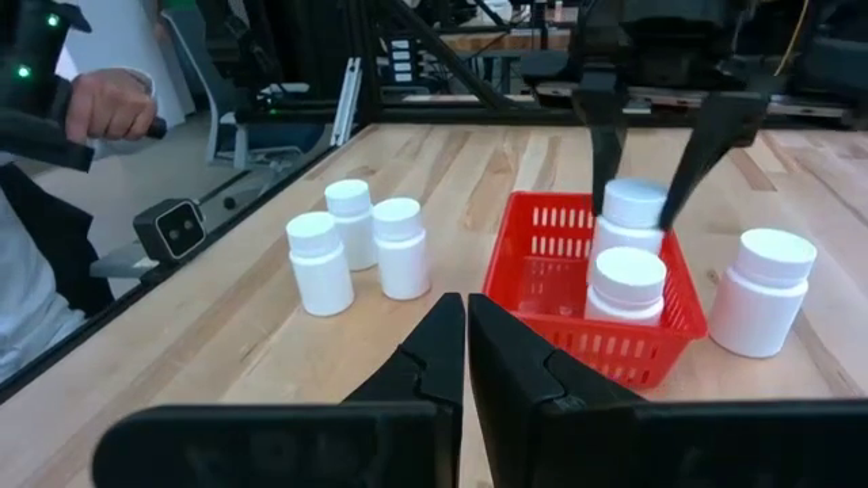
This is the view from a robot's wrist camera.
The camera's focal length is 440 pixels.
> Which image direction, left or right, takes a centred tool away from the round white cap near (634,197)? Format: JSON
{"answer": "left"}
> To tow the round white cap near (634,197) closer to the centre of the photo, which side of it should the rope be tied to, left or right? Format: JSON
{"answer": "left"}
